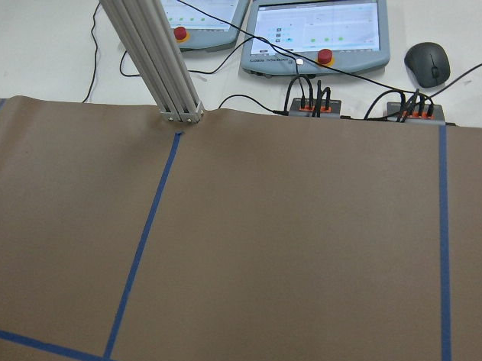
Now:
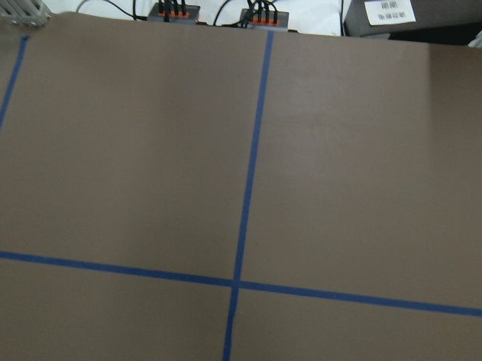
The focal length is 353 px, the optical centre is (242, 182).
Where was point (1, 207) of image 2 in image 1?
[148, 313]
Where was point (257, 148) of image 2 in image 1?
[448, 259]
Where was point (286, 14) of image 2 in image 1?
[439, 107]
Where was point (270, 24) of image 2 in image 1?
[424, 117]
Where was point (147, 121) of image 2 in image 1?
[308, 221]
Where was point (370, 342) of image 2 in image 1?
out of view
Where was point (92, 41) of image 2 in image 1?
[245, 136]
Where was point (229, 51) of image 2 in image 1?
[396, 146]
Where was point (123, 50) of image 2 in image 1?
[278, 145]
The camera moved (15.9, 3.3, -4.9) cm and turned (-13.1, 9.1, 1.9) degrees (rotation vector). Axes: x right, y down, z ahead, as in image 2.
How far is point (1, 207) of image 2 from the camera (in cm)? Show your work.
In image 1: (148, 313)
Lens distortion: small
With the camera's turn undone = (148, 313) rotated by (13.1, -9.1, -1.9) degrees = (95, 235)
Disparity in x = 95 - 1 = 94 px
Pixels from centre = 95 - 242 = -147 px
Depth = (focal length · move right - pixels from centre · move ahead) / disparity = (353 · 15.9 - (-147) · (-4.9)) / 94 = (5612.7 - 720.3) / 94 = 4892.4 / 94 = 52.0 cm
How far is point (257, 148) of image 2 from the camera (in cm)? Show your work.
In image 1: (448, 259)
Lens distortion: small
With the camera's turn undone = (448, 259) rotated by (13.1, -9.1, -1.9) degrees = (376, 169)
Disparity in x = 376 - 257 = 119 px
Pixels from centre = 376 - 242 = 134 px
Depth = (focal length · move right - pixels from centre · move ahead) / disparity = (353 · 15.9 - 134 · (-4.9)) / 119 = (5612.7 - (-656.6)) / 119 = 6269.3 / 119 = 52.7 cm
